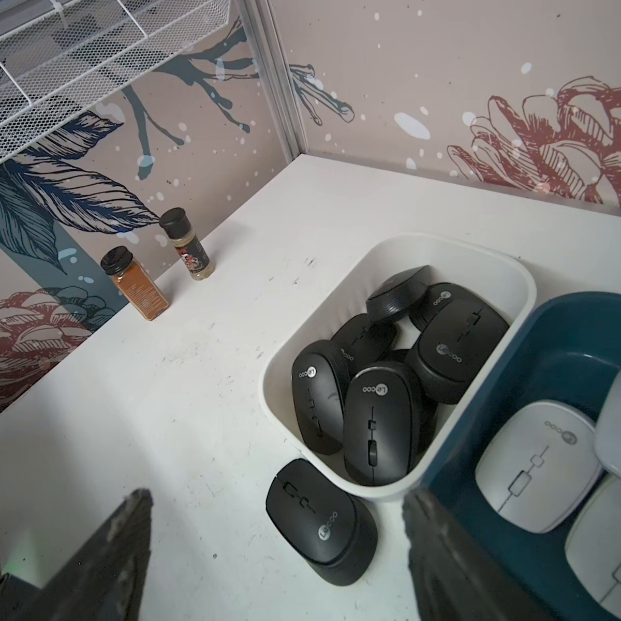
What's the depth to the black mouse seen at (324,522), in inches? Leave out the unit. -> 10.6
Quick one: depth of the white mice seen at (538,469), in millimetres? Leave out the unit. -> 244
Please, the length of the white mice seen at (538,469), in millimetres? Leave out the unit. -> 91
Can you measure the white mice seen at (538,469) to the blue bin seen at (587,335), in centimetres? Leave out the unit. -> 11.9
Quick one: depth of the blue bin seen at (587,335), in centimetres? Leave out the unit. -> 28.7
